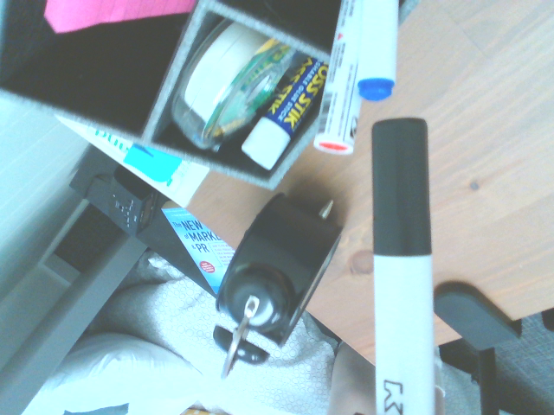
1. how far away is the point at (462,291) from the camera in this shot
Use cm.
41.5 centimetres
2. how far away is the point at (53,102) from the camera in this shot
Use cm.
27.8 centimetres
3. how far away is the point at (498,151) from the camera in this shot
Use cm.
33.3 centimetres
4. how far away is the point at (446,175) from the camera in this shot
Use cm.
35.7 centimetres
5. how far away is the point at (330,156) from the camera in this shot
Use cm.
38.1 centimetres
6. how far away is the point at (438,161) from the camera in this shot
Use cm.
35.2 centimetres
